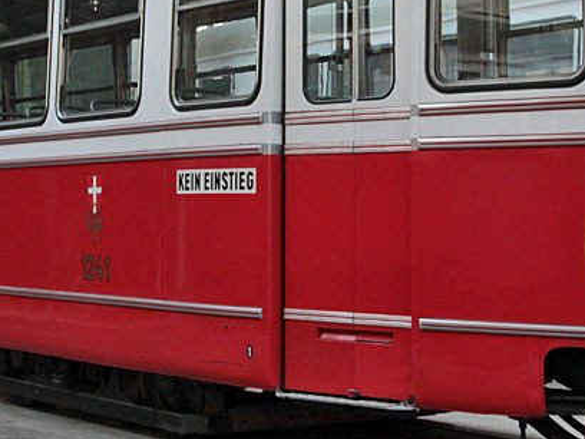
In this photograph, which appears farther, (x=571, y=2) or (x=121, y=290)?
(x=121, y=290)

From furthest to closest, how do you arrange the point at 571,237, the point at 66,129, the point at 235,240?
the point at 66,129, the point at 235,240, the point at 571,237

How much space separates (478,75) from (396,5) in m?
0.61

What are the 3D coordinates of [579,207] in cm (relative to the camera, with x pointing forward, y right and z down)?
(711, 136, -6)

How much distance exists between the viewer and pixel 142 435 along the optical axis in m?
9.80

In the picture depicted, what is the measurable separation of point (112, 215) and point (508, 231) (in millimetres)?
3197

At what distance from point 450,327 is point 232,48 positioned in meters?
2.28

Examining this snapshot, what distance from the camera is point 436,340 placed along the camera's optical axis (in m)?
7.54

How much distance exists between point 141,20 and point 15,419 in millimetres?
3066

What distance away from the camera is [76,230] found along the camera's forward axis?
10.0 meters

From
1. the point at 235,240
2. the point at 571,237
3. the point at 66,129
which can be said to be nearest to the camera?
the point at 571,237

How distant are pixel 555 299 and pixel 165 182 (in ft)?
9.55

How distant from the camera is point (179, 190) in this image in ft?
29.7

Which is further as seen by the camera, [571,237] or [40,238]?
[40,238]

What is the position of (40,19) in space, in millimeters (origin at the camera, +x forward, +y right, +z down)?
(10479, -1755, -1394)

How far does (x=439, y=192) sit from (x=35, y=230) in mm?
3908

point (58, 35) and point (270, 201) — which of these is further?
point (58, 35)

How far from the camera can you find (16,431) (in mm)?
10038

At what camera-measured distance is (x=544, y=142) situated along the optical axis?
721 cm

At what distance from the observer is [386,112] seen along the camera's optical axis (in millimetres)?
7795

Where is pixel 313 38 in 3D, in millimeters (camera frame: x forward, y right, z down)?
(8226, 114, -993)

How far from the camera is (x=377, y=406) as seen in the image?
307 inches

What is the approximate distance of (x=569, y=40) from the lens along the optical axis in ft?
23.7
